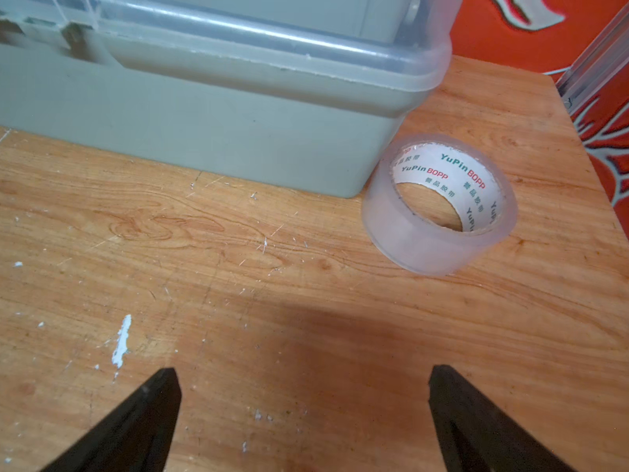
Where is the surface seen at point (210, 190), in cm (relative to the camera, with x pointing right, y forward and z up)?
(-8.7, 21.5, 3.5)

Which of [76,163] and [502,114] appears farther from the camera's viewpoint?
[502,114]

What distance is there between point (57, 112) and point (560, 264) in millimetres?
406

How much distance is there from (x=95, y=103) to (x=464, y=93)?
1.260 ft

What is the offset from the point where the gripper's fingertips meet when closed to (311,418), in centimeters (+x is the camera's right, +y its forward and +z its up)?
(0.1, 5.5, -4.7)

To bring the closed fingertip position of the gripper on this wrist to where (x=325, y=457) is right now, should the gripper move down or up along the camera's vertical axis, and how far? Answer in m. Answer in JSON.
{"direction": "down", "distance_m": 0.062}

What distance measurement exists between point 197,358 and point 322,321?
0.261 feet

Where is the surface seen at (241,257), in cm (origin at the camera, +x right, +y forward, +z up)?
(-5.4, 19.1, -1.4)

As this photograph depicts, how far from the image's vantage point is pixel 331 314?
0.181m

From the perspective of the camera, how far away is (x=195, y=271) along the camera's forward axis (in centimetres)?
18.2

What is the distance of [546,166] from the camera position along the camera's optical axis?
0.288 metres

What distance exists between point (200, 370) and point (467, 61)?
0.475m

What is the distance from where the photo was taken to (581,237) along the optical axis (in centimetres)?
24.5

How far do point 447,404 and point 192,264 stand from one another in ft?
0.538

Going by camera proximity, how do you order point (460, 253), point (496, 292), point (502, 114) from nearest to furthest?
point (460, 253)
point (496, 292)
point (502, 114)

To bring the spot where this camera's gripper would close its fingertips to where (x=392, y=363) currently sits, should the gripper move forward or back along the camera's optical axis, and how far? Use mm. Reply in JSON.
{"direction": "forward", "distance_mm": 75}

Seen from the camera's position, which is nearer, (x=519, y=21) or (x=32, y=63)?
(x=32, y=63)

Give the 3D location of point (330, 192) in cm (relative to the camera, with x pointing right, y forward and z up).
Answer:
(1.2, 21.8, 3.3)

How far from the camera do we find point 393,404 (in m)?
0.161

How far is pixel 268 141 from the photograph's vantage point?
17.4cm

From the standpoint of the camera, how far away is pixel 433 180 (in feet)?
0.782

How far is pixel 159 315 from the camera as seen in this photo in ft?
0.543

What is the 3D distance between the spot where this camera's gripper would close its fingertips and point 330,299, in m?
0.091

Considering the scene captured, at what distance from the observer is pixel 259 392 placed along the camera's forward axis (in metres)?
0.154

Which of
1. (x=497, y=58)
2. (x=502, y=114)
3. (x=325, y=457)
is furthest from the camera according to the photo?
(x=497, y=58)

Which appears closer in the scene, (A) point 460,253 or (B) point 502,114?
(A) point 460,253

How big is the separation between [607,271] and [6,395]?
423 mm
